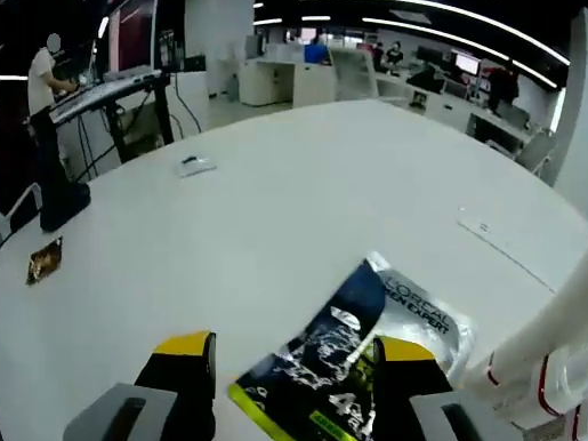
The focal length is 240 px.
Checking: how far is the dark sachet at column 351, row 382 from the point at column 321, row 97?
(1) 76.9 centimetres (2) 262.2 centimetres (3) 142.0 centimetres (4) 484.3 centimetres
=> 2
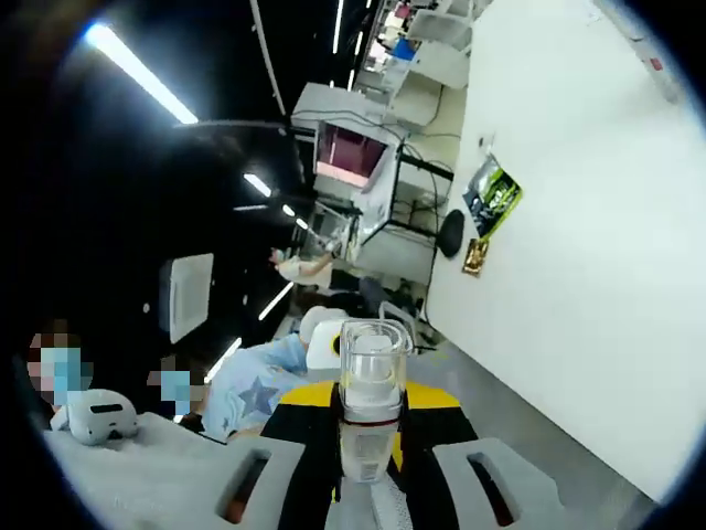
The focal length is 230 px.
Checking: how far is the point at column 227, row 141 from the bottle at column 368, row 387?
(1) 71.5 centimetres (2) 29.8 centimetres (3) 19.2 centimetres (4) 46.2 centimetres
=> 1
